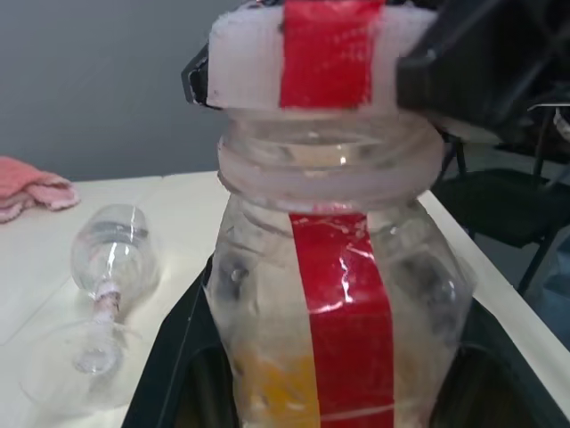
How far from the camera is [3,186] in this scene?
483 mm

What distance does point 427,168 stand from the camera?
0.060m

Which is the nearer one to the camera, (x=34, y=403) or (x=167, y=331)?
(x=167, y=331)

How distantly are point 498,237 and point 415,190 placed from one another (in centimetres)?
98.2

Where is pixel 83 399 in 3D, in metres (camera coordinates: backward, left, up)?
(-0.221, 0.129, -0.117)

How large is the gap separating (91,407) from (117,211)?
16.9 centimetres

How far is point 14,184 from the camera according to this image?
1.608ft

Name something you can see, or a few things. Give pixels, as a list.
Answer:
- wine glass (110,285)

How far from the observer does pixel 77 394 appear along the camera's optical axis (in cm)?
22.3

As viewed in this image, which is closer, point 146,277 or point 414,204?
point 414,204

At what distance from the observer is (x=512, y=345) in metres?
0.061

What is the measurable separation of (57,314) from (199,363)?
307mm

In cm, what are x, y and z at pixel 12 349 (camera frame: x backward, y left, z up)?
(-26.4, 20.8, -10.2)

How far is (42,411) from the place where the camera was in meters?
0.216

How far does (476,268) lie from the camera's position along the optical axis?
0.325m

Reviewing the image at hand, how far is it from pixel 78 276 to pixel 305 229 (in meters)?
0.289

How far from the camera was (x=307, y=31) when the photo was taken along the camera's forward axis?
0.054 m
